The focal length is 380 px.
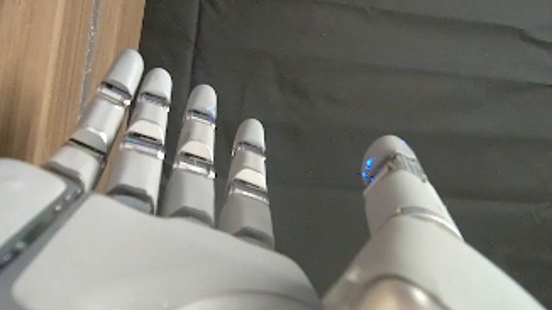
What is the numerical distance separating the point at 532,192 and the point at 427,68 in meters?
0.289

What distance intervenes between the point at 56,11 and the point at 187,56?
0.395m

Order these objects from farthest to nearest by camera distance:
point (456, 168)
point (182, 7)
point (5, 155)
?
point (456, 168) > point (182, 7) > point (5, 155)

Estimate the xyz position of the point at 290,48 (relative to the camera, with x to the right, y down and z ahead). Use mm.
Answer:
(20, -165, 628)

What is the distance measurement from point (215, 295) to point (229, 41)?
22.83 inches

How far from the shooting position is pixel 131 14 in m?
0.436

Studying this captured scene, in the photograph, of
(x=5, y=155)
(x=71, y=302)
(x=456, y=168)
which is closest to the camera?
(x=71, y=302)

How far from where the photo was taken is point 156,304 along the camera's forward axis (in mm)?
60

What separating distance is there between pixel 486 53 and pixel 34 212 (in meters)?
0.773

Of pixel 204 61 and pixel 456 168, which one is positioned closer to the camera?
pixel 204 61

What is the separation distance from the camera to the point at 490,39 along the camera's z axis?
2.296 ft

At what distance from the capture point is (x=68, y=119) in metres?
0.261

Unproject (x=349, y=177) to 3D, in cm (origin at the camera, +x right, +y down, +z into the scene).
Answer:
(12.1, 3.4, 67.8)

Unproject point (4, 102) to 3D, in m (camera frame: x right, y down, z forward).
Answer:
(-0.131, -0.023, 0.163)

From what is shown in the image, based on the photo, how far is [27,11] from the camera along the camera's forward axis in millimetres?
170

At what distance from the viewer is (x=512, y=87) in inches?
28.35

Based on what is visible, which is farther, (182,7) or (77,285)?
(182,7)

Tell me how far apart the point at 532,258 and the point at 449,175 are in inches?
8.68

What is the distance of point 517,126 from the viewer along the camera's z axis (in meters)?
0.732

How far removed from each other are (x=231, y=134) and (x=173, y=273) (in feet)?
1.848

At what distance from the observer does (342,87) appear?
0.656m

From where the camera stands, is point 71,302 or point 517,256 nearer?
point 71,302

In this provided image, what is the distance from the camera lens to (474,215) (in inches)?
29.03
